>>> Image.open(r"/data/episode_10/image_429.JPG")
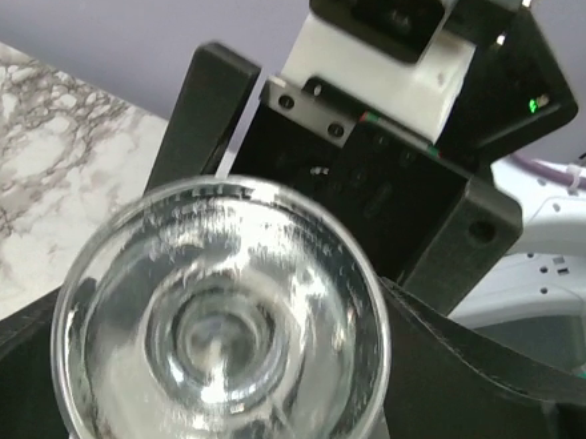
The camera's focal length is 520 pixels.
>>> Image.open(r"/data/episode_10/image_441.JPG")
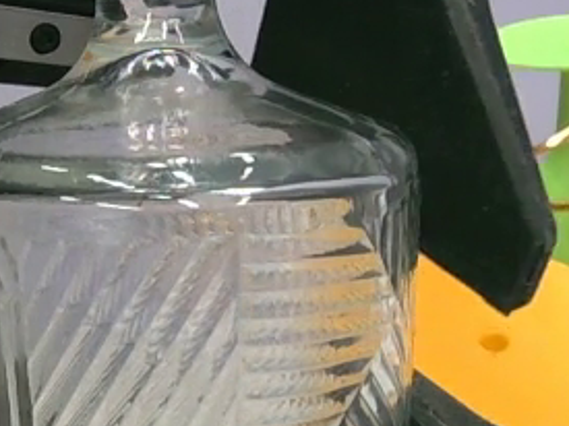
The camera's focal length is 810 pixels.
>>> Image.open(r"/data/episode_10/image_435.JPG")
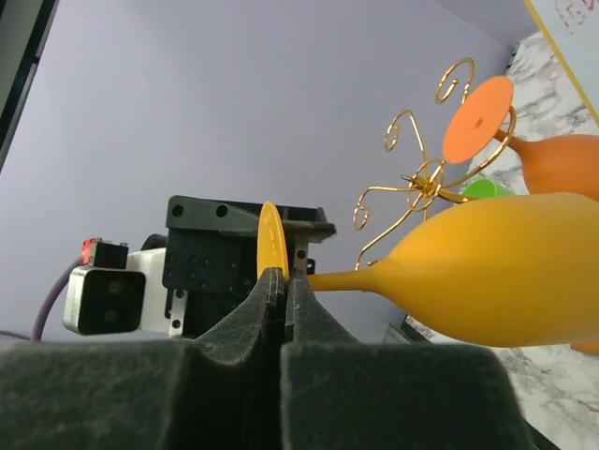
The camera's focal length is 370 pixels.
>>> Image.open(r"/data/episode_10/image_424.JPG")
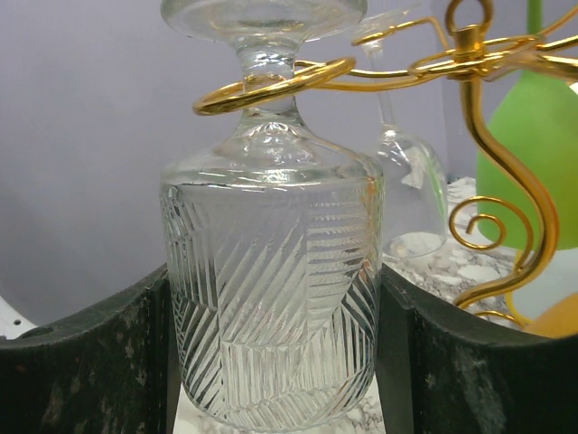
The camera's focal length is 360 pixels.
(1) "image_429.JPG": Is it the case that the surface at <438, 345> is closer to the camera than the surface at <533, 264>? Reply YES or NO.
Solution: YES
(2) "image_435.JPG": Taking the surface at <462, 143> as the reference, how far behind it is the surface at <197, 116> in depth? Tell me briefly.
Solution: 18.0in more distance.
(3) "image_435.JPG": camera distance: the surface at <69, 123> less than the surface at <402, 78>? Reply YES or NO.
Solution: YES
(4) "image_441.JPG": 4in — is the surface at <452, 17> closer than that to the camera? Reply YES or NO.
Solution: NO
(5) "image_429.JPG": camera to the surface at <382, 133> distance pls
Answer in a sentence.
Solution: I'd say 6.8in.
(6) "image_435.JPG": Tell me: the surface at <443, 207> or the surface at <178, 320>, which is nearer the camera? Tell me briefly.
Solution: Going with the surface at <178, 320>.
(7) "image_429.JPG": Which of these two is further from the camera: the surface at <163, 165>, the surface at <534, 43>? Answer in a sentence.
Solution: The surface at <534, 43> is the more distant one.
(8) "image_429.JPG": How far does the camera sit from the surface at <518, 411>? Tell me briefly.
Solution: Close to 2.7in.
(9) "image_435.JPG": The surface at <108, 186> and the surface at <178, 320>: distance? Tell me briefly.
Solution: roughly 23.8in
